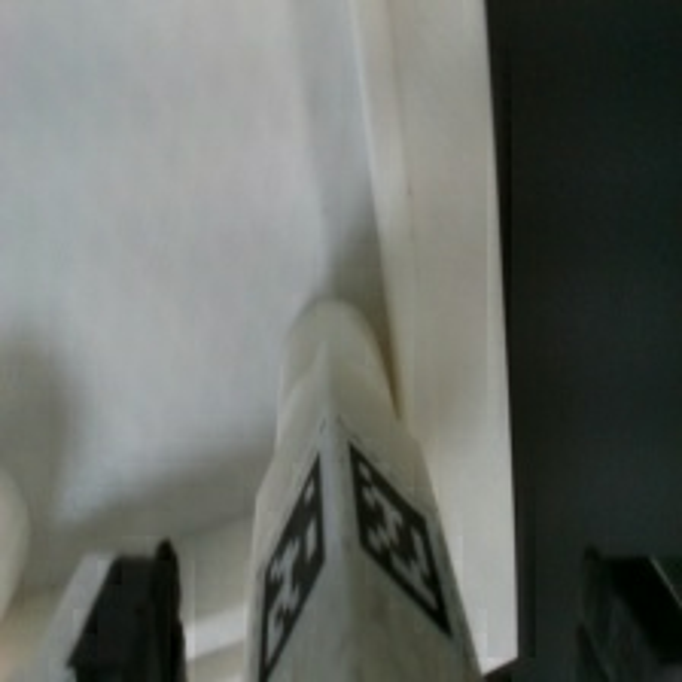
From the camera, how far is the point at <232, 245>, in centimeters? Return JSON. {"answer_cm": 14.4}
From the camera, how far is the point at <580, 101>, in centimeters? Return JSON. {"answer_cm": 14.5}
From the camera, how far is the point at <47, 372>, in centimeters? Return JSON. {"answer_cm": 14.8}
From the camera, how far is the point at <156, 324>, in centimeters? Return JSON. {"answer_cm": 14.7}
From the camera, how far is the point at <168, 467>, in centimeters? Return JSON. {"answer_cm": 15.8}
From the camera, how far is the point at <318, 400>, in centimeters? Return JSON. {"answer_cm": 11.0}
